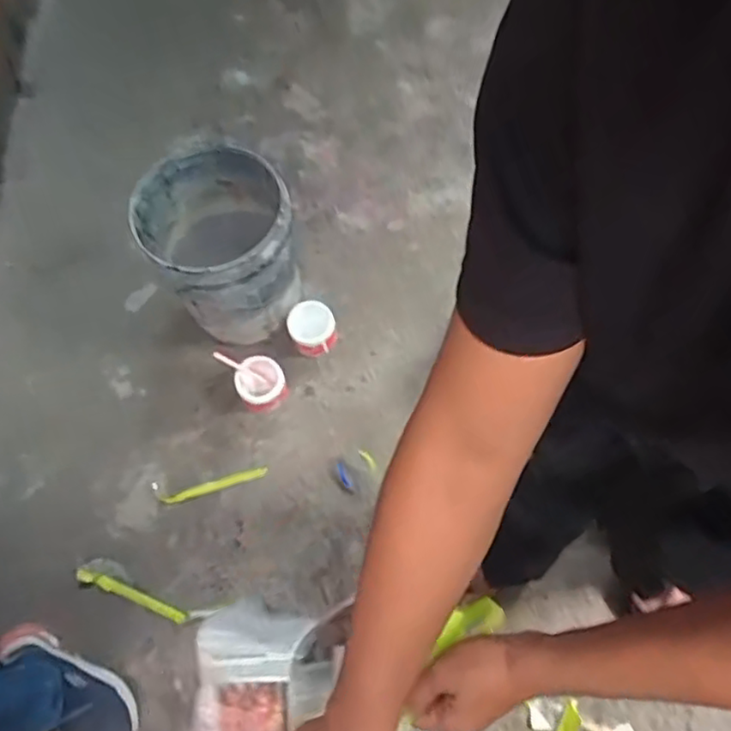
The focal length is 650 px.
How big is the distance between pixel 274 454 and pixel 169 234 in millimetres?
536

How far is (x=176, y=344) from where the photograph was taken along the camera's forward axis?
1597 mm

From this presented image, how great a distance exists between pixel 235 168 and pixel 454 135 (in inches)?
26.25

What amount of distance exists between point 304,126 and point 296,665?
5.069 ft

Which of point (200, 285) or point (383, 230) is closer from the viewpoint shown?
point (200, 285)

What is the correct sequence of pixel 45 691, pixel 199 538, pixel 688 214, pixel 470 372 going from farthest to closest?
pixel 199 538 > pixel 45 691 > pixel 470 372 > pixel 688 214

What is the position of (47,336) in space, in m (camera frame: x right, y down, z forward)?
(-0.756, -0.068, 1.542)

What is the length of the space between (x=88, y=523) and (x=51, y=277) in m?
0.638

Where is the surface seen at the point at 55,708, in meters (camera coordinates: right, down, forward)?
(-0.547, 0.604, 1.143)

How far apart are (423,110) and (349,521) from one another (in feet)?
3.736

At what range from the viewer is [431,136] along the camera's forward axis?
1765 millimetres

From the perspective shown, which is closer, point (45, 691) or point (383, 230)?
point (45, 691)

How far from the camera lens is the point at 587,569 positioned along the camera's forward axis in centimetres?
130.5

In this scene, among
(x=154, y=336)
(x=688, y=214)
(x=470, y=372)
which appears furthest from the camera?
(x=154, y=336)

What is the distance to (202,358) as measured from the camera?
158.3 centimetres

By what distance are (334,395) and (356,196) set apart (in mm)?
567

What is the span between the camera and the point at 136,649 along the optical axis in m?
1.279

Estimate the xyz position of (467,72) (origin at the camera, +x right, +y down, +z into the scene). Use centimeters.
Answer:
(28.4, -81.8, 181.0)

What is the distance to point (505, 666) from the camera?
48.1cm

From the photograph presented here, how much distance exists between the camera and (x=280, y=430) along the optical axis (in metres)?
1.485

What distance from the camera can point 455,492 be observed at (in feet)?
1.319

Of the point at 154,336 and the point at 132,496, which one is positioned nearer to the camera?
the point at 132,496

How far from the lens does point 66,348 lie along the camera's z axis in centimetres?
154.7
